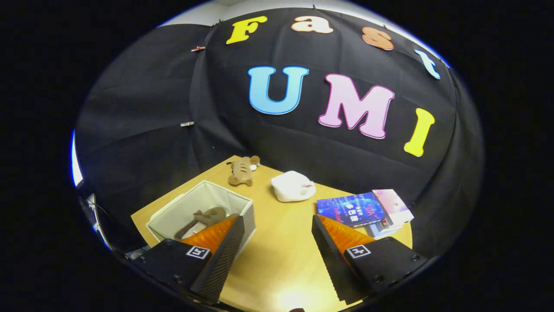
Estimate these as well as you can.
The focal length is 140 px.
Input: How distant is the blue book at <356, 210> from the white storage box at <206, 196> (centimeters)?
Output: About 56.0 cm.
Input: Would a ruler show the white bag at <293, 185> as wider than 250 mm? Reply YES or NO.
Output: NO.
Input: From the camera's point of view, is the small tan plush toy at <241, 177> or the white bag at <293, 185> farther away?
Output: The small tan plush toy.
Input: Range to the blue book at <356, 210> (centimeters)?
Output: About 46.4 cm.
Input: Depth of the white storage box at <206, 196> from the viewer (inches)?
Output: About 17.2 in.
